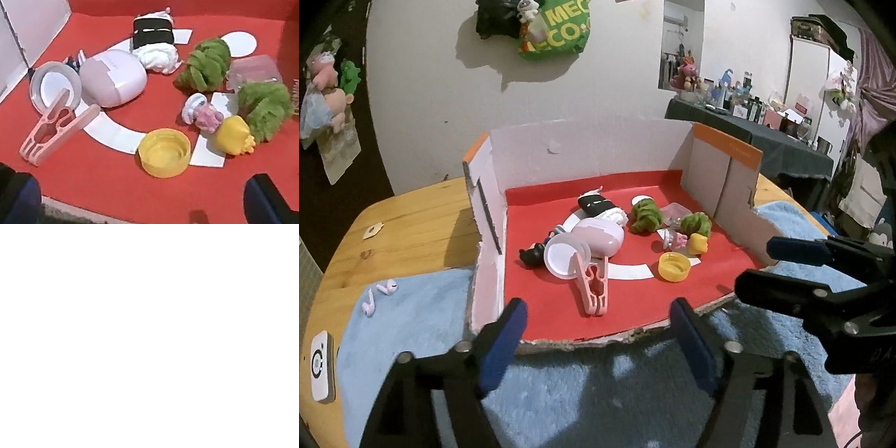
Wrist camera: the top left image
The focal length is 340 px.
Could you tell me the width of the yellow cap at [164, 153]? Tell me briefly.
About 33 millimeters.

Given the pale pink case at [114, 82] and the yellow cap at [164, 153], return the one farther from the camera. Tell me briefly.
the pale pink case

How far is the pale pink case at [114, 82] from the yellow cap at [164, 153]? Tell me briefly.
I get 62 millimeters.

